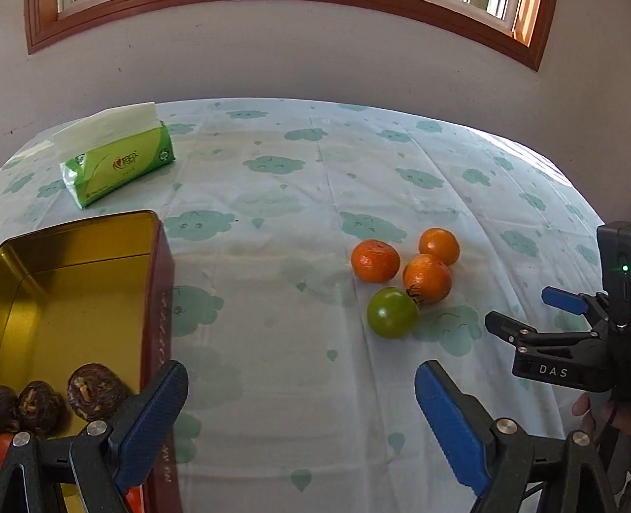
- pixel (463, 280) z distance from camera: 26.2 cm
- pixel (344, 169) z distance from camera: 36.6 cm
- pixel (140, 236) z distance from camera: 21.7 cm
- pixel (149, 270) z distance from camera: 16.4 cm
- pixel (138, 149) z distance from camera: 28.9 cm
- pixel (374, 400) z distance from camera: 17.7 cm
